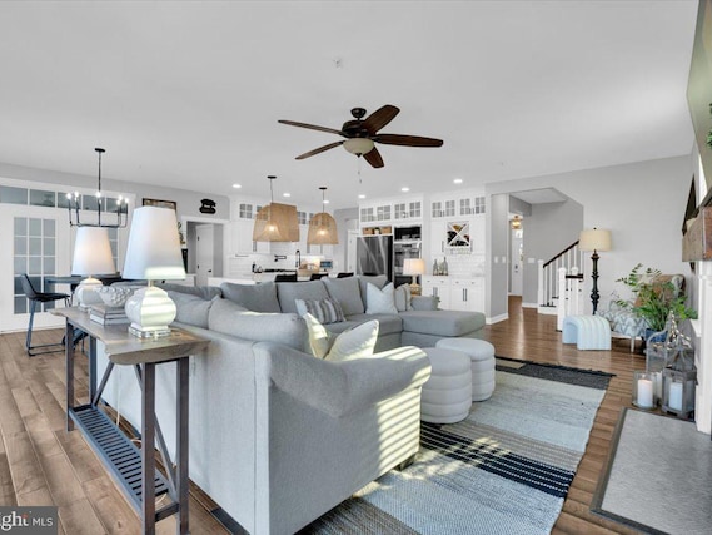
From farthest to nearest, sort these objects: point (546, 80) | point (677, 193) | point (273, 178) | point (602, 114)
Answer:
point (273, 178)
point (677, 193)
point (602, 114)
point (546, 80)

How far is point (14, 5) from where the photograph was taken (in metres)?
2.28

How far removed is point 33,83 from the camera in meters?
3.25

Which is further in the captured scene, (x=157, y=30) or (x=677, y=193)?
(x=677, y=193)

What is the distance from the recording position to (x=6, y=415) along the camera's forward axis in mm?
2855

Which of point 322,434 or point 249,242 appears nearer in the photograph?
point 322,434

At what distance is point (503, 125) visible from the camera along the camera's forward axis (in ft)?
13.1

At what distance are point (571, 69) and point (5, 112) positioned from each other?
17.2 ft

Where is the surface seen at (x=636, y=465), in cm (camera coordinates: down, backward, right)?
(111, -206, 158)

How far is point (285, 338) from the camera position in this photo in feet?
5.17

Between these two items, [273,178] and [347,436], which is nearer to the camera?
[347,436]

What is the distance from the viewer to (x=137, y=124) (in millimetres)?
4156

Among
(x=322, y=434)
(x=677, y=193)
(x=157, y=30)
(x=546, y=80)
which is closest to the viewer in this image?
(x=322, y=434)

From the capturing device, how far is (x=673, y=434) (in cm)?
240

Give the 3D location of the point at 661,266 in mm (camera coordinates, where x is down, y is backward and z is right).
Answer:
(-19, -5141, 4325)

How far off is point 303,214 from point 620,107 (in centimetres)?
732

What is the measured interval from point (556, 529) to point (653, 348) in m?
2.15

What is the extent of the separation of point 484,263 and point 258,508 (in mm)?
6293

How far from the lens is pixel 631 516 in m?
1.65

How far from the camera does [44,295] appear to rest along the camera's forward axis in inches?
191

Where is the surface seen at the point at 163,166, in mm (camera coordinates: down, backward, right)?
(-1553, -5899, -2937)

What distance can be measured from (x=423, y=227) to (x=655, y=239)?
395cm

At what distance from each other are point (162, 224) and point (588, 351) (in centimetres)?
495
